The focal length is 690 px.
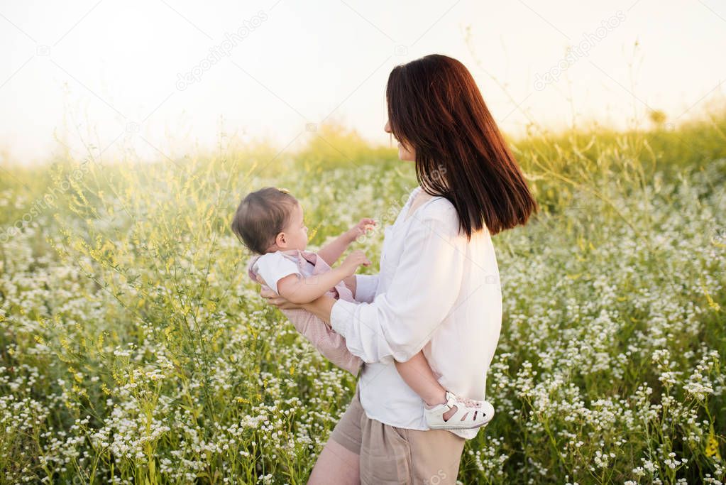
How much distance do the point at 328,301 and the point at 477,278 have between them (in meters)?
0.44

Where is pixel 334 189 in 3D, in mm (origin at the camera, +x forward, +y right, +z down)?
(7688, -317, -595)

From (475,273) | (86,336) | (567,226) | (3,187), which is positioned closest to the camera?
(475,273)

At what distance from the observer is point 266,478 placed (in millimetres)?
2537

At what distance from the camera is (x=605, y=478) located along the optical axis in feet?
9.17

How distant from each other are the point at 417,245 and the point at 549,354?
1.84 m

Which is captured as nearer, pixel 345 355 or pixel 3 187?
pixel 345 355

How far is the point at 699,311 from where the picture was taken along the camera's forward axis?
3.67 metres

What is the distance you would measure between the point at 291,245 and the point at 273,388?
0.81 metres

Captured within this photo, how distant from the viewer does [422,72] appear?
192cm

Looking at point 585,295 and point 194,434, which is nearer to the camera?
point 194,434

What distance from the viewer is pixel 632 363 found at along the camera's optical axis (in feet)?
11.6

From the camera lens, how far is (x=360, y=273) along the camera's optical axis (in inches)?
186

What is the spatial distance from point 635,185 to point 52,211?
5.91 m

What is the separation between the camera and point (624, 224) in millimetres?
5609

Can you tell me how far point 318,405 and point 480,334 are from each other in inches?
53.2

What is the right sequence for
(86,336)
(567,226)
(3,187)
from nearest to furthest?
(86,336), (567,226), (3,187)

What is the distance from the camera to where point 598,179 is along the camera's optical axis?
20.2 feet

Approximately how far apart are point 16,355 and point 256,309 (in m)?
1.41

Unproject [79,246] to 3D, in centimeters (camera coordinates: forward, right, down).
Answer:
(289, -119, 1)

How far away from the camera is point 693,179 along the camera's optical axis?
7.54 m

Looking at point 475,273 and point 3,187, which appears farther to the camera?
point 3,187

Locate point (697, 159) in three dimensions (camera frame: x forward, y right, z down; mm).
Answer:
(8492, 4135, -1025)
